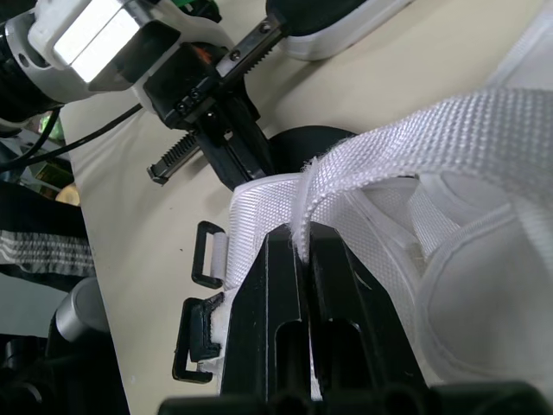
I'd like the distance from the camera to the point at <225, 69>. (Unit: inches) ~6.8in.
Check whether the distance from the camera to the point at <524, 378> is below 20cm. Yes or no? Yes.
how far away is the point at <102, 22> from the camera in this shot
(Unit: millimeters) ~122mm.
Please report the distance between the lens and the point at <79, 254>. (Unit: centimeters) ~65.4cm.
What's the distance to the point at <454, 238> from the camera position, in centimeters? ~12.4cm.
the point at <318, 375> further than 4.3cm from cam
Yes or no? Yes.
